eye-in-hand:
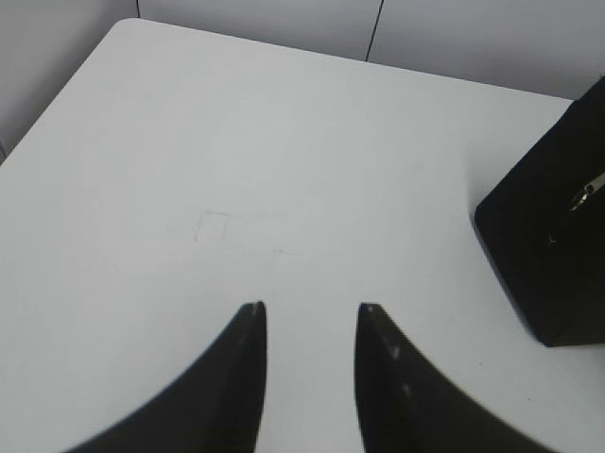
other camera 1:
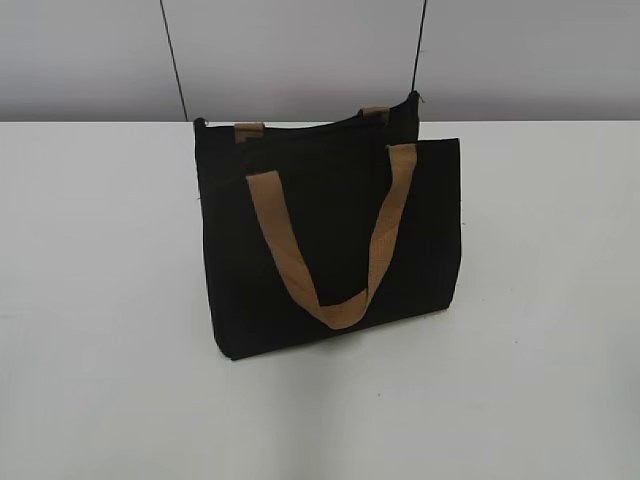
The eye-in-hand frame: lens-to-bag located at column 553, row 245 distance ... 380 mm
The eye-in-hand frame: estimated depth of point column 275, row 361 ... 367 mm
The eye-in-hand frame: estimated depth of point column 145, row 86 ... 593 mm
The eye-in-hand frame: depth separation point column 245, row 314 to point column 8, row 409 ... 211 mm
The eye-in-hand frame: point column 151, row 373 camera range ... 350 mm
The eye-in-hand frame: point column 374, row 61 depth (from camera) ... 771 mm
